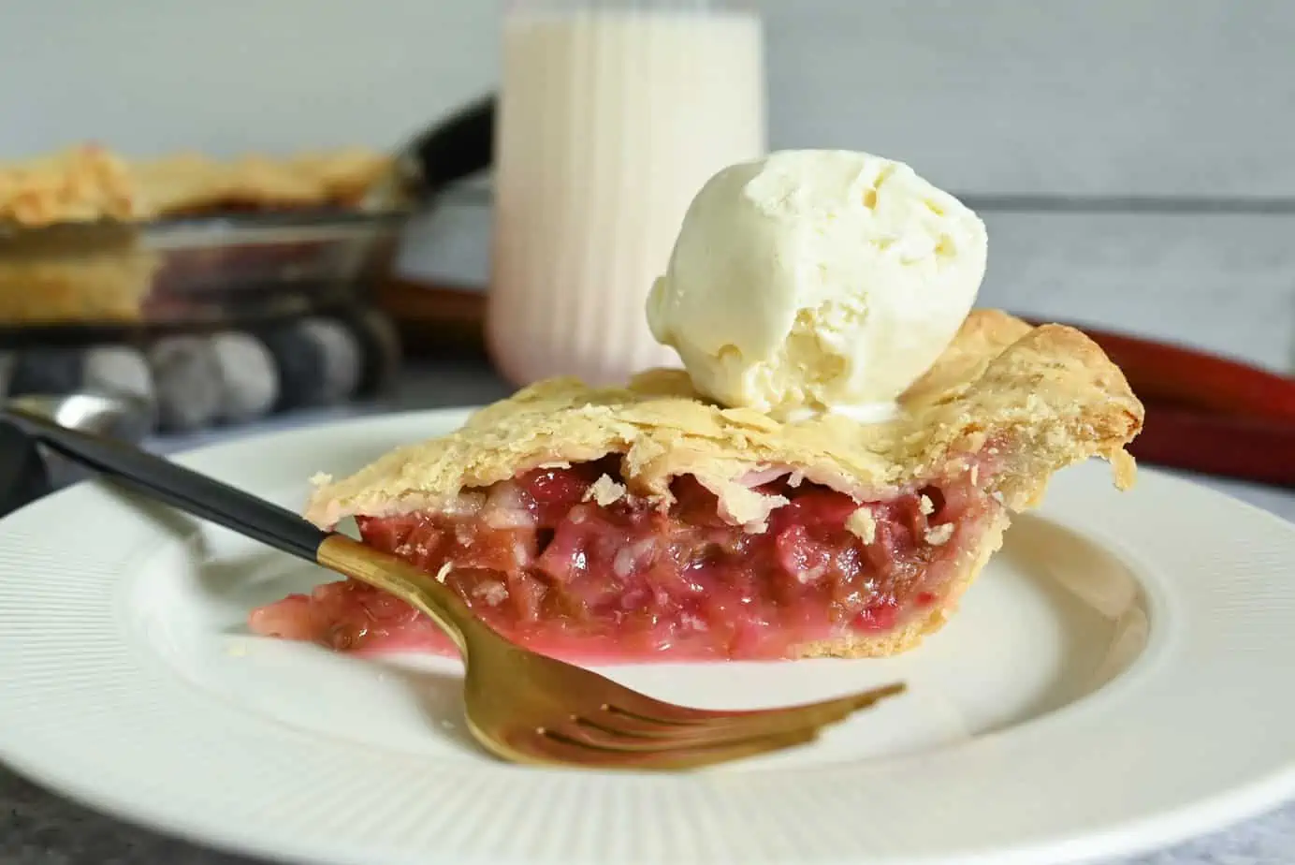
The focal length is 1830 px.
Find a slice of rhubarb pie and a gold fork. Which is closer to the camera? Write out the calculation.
Slice of rhubarb pie: pixel (724, 512), depth ≈ 27.4 cm
Gold fork: pixel (496, 667), depth ≈ 24.7 cm
Depths: 24.7 < 27.4
Closer to the camera: gold fork
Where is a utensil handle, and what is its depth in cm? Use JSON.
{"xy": [176, 485], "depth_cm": 28.4}
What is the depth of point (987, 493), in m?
0.279
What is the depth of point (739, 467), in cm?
27.2
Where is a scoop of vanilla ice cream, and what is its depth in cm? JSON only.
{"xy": [816, 283], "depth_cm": 27.7}
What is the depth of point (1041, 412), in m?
0.268
